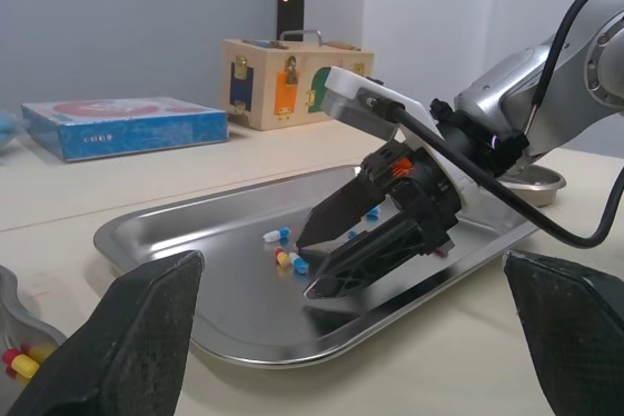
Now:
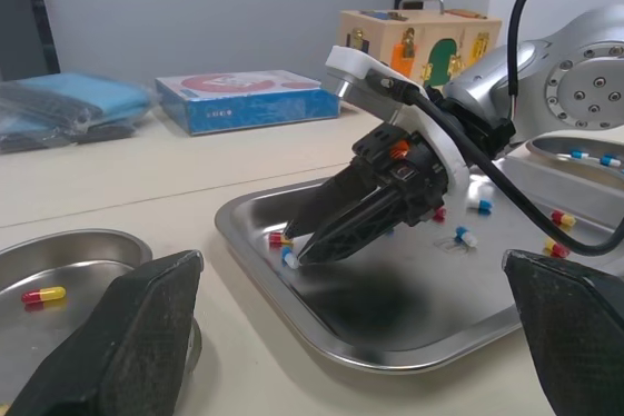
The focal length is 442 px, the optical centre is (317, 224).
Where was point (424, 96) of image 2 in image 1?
moved
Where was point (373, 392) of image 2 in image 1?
[275, 390]
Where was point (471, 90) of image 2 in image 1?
moved
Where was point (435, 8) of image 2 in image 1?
[314, 40]
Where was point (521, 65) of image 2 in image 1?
moved
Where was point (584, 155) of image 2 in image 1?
hidden
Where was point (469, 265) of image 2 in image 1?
hidden
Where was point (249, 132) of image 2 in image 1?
[133, 158]
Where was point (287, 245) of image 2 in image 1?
hidden
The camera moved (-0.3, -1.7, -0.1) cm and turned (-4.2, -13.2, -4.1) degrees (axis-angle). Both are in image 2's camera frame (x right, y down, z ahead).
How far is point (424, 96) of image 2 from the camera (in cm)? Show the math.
Same point in image 1: it moved, so can't triangulate
Estimated depth ≈ 23.3 cm
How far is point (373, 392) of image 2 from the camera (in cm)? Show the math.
Same point in image 1: (275, 390)
Lens distortion: small
With the camera's turn undone = (275, 390) rotated by (4.2, 13.2, 4.1) degrees = (367, 354)
Parallax in y = 354 - 392 = -38 px
Pixels from centre = 354 - 224 = 130 px
Depth = (focal length × move down - pixels from centre × move ahead) / parallax = (442 × (-1.7) - 130 × (-0.1)) / (-38) = (-751.4 - (-13)) / (-38) = -738.4 / (-38) = 19.4 cm
